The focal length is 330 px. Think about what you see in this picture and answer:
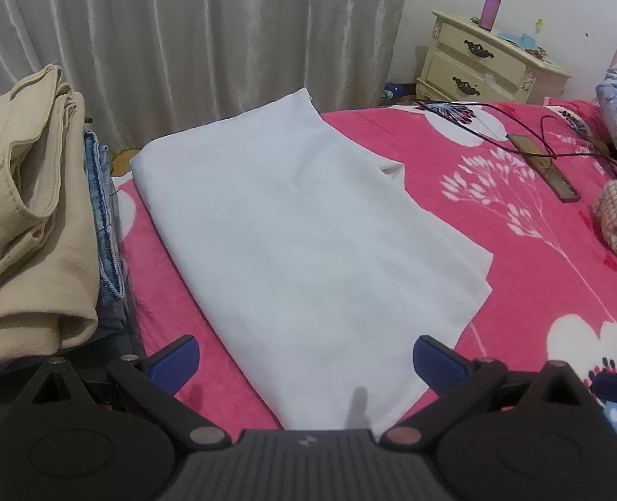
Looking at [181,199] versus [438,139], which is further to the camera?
[438,139]

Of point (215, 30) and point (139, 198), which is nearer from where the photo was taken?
point (139, 198)

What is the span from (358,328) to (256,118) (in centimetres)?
24.9

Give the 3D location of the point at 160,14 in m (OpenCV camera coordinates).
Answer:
(-0.504, -0.822, 0.859)

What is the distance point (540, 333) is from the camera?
9.15 inches

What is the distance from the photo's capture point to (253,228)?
0.241 metres

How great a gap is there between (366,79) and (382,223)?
1.402 m

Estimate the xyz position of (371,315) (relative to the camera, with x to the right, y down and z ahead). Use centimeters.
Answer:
(4.2, 4.4, 21.9)

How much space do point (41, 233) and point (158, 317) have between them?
118 millimetres

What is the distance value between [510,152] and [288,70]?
3.592 feet

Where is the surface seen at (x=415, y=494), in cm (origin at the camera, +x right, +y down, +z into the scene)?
(1.7, 3.9, 4.1)

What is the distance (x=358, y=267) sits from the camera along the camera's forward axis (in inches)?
9.42

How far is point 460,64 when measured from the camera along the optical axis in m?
1.210

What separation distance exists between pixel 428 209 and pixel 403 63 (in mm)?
1586

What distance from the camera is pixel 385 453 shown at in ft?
0.175

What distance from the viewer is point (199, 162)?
27.8 centimetres

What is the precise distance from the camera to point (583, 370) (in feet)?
0.691

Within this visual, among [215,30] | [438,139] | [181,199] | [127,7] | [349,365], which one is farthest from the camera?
[215,30]

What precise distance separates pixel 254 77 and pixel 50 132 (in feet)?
4.049

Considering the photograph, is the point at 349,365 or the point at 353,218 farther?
the point at 353,218

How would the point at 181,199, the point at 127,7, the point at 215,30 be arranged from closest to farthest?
the point at 181,199
the point at 127,7
the point at 215,30

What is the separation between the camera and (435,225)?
0.277 metres

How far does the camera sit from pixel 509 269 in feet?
0.894
